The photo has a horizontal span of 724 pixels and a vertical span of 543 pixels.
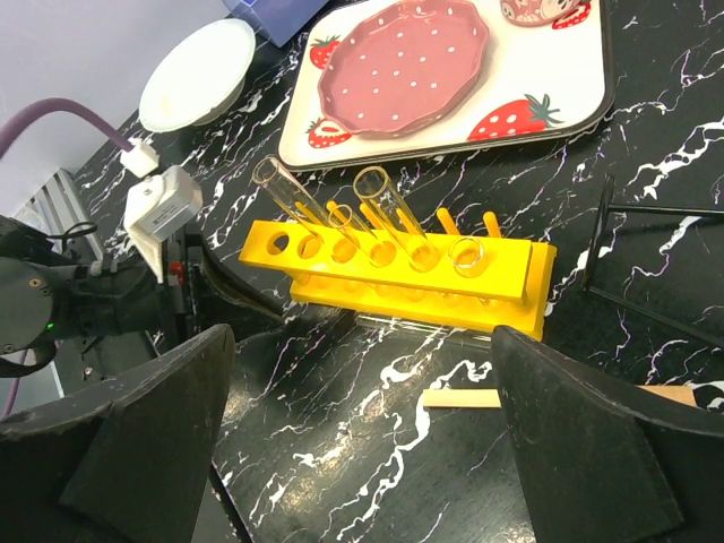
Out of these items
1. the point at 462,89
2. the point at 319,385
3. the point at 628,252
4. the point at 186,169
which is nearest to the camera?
the point at 628,252

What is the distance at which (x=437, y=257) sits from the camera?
0.963ft

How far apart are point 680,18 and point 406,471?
0.46 meters

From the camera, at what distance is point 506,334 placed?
0.13 meters

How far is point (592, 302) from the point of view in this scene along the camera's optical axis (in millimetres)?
330

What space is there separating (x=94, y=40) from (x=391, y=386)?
717 millimetres

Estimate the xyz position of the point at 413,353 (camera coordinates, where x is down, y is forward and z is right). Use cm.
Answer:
(6.5, 37.2, 3.9)

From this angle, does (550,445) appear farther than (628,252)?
No

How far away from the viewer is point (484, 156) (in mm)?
420

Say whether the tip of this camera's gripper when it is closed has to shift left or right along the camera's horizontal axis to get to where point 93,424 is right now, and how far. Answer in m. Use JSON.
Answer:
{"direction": "left", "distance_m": 0.043}

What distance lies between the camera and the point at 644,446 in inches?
2.64

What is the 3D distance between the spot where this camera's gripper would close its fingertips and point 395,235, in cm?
14.0

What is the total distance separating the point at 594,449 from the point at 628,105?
39.5cm

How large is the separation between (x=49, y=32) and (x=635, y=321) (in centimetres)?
84.2

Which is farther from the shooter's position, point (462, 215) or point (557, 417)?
point (462, 215)

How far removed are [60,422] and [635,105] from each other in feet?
1.48

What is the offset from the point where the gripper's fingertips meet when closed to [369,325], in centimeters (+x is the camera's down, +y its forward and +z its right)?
(2.5, 25.1, 0.4)

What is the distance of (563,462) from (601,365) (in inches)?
9.84

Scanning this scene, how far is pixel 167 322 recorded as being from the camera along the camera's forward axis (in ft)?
1.09

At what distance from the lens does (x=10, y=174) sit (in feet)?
2.41

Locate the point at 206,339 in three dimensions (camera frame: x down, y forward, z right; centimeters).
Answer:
(1.8, 12.5, -4.5)

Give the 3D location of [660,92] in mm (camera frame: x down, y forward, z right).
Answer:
(-157, 374, 250)

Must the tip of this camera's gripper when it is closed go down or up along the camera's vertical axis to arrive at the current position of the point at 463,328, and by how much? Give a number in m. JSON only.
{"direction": "down", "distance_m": 0.023}

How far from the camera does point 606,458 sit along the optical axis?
78mm

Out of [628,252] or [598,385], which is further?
[628,252]

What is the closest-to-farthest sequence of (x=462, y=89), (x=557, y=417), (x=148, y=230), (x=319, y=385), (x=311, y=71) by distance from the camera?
1. (x=557, y=417)
2. (x=148, y=230)
3. (x=319, y=385)
4. (x=462, y=89)
5. (x=311, y=71)

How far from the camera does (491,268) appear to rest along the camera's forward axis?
27.7 centimetres
